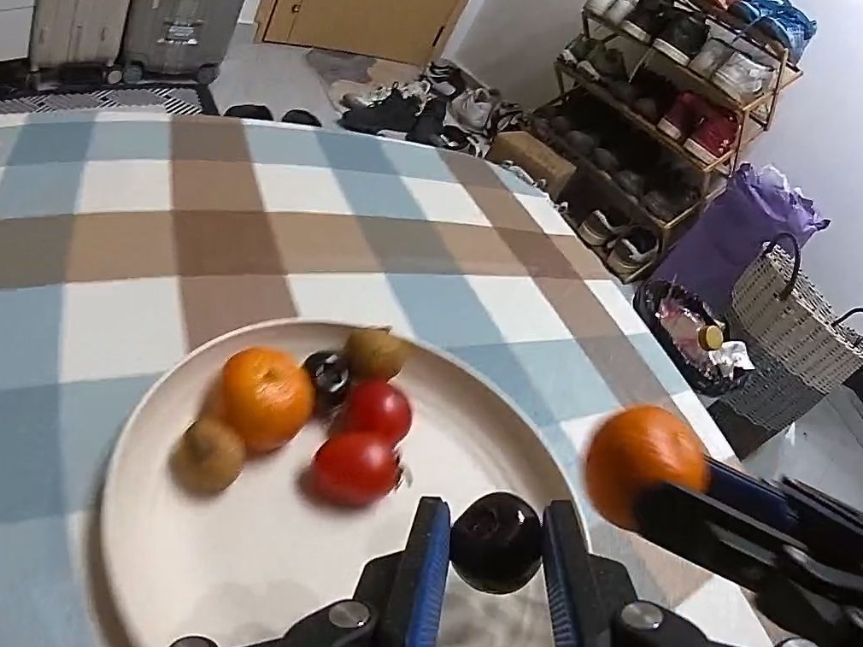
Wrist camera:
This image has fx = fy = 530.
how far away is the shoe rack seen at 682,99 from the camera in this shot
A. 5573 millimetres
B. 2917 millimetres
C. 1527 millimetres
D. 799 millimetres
C
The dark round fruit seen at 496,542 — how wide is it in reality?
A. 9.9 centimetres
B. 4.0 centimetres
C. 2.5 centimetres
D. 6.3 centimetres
C
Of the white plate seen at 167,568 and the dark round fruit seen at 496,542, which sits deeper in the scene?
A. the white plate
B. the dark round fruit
A
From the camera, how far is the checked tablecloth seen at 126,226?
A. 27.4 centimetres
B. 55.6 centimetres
A
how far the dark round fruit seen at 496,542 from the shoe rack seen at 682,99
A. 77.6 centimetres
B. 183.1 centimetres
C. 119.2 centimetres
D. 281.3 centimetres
B
